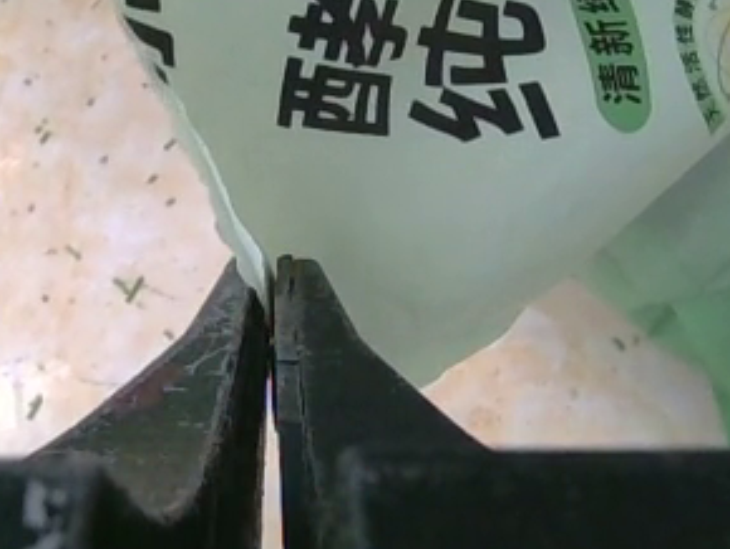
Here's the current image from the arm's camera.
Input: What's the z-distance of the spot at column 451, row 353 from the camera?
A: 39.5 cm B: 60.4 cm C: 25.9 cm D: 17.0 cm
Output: D
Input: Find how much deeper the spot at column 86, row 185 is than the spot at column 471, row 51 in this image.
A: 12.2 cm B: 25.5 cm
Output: B
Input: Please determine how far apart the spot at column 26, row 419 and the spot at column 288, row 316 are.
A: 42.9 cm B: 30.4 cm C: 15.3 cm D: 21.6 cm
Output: B
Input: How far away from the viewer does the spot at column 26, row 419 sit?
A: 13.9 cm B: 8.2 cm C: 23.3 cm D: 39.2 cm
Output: D
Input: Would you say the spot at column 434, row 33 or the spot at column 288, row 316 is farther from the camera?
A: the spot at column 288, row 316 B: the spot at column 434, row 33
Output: B
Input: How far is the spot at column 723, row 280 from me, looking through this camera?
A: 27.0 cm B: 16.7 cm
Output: A
